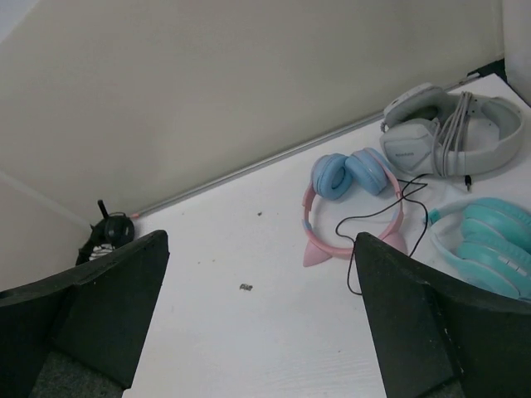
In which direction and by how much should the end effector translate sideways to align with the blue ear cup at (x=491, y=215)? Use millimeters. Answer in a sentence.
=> Lining my fingers up with the blue ear cup at (x=491, y=215) takes a sideways move of 272 mm to the right.
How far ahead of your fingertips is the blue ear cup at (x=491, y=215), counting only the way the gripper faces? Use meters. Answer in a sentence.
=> The blue ear cup at (x=491, y=215) lies ahead of the gripper tips, along the gripper axis, by 0.156 m.
